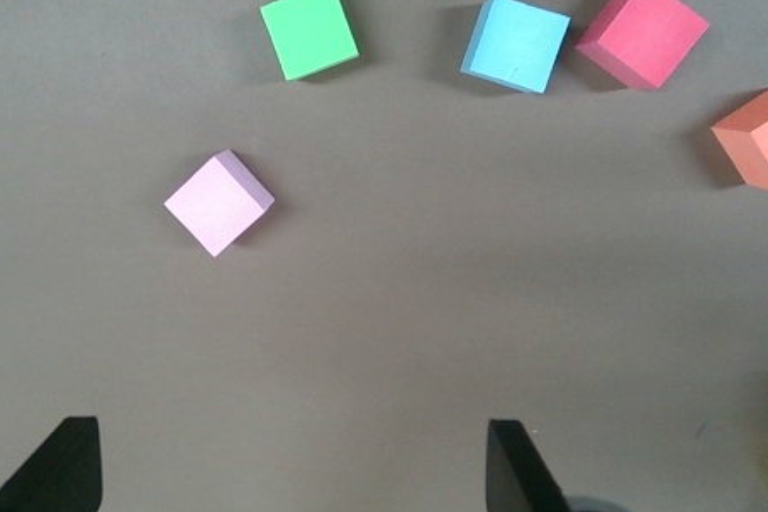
In the eye-in-hand camera, the up/down gap between the gripper's aim and the blue block seen at (519, 36) is six inches up.
In the eye-in-hand camera, the up/down gap between the gripper's aim and the green block seen at (307, 24) is seven inches up.
The gripper's remaining advance to be level with the green block seen at (307, 24) is fourteen inches.
In the gripper's forward direction, the gap from the tips to the blue block seen at (519, 36) measures fourteen inches.
